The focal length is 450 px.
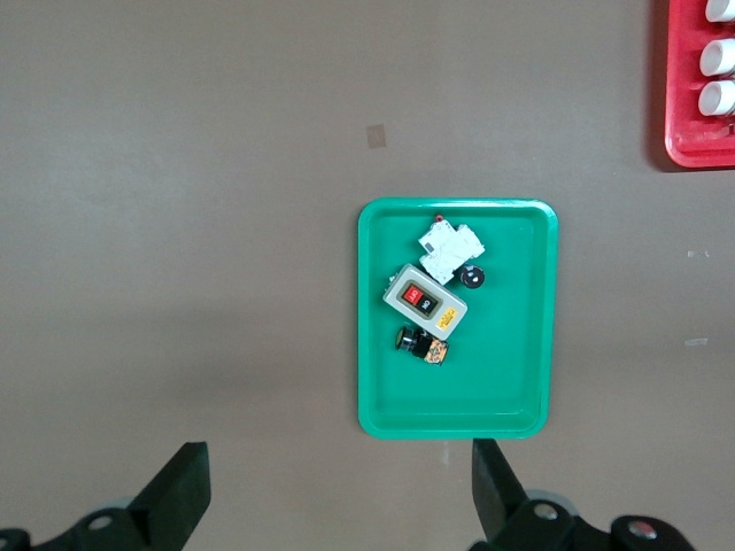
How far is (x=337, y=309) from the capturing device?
61.7 cm

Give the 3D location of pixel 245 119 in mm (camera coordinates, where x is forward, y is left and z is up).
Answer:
(584, 166, 212)

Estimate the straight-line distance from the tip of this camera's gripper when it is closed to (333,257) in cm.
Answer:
45.5

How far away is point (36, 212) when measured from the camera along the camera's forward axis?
0.597 meters

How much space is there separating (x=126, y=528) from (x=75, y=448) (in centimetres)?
67.9

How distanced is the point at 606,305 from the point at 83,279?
728 mm

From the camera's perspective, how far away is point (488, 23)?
1.873 ft

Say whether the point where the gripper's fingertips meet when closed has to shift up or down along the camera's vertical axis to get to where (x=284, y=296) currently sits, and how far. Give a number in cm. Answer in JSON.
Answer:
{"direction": "up", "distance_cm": 4.0}

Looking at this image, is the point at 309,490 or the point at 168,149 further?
the point at 309,490

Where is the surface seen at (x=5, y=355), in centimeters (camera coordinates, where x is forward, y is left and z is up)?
(62.0, 51.4, -10.5)

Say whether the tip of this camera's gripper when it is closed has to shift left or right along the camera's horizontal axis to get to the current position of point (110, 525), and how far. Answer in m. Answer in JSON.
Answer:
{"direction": "left", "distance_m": 0.050}

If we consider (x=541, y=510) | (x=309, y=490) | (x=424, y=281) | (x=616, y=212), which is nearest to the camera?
(x=541, y=510)

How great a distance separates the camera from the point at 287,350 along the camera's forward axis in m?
0.623

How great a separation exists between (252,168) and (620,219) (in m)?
0.504

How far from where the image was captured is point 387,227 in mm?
599

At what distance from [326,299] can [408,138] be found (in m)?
0.242

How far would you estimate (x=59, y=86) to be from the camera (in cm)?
57.7

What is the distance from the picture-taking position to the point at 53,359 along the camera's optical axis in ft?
2.041

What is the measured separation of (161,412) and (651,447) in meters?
0.713

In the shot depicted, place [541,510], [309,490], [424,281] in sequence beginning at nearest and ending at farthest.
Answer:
[541,510] → [424,281] → [309,490]

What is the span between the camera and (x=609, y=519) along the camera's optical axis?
0.659 meters

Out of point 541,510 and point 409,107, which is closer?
point 541,510

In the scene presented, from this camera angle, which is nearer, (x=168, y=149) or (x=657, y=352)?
(x=168, y=149)

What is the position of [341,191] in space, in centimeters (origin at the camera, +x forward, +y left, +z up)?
(59.7, 3.9, 12.0)

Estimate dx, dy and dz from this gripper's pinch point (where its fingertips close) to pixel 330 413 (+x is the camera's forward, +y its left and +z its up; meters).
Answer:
(0.471, 0.048, -0.128)

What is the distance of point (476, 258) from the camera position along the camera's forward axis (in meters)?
0.606

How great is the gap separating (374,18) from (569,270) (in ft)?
1.385
